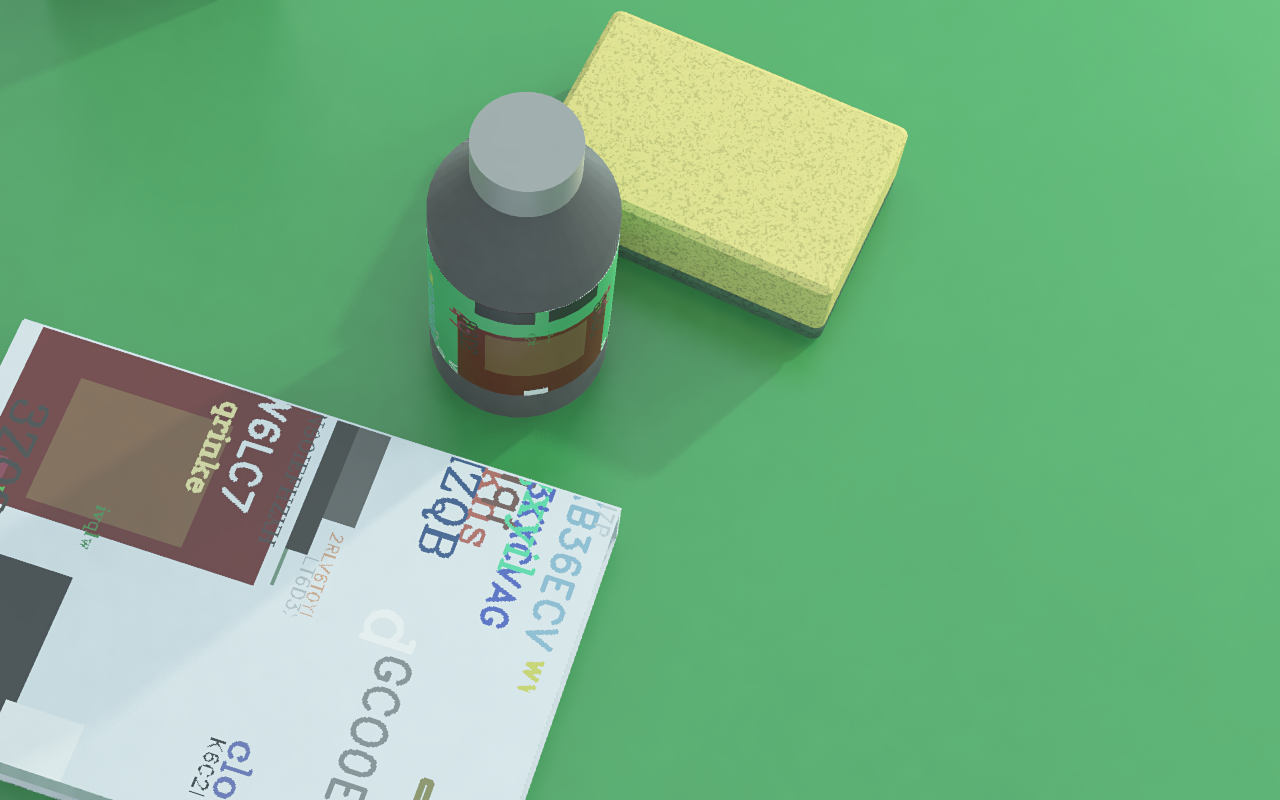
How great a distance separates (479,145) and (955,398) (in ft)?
0.595

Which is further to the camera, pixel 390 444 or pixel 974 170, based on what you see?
pixel 974 170

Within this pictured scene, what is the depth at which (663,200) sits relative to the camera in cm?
72.5

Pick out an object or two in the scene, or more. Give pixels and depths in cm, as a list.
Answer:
- sponge (733,172): 73.1 cm

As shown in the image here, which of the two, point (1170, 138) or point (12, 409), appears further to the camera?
point (1170, 138)

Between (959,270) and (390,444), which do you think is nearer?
(390,444)

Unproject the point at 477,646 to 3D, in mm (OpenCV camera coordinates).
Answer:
(-44, 67, 674)

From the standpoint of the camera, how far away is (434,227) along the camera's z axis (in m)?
0.662

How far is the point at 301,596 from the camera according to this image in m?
0.677

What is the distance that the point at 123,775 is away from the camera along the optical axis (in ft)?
2.140

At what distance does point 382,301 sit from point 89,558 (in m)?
0.121

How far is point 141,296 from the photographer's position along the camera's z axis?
73.6 centimetres

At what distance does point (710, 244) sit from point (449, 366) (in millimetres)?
84

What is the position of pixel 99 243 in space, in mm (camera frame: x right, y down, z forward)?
(-162, -47, 742)

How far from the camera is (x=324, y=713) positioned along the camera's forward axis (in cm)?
66.3

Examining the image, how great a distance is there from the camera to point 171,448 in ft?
2.275

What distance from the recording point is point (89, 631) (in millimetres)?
669

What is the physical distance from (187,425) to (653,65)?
177 mm
